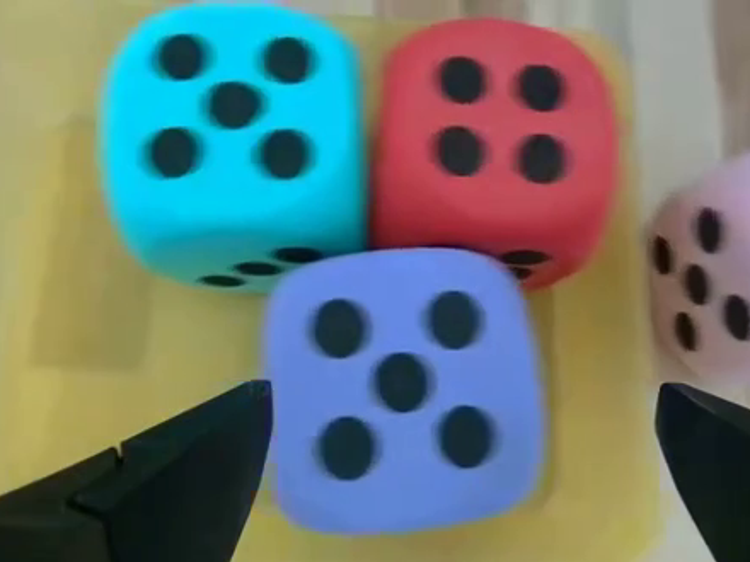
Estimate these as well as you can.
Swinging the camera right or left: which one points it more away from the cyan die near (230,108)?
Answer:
right
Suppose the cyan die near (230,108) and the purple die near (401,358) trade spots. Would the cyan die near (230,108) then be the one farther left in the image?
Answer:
no
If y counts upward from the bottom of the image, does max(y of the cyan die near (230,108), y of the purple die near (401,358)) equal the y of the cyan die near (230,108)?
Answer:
yes
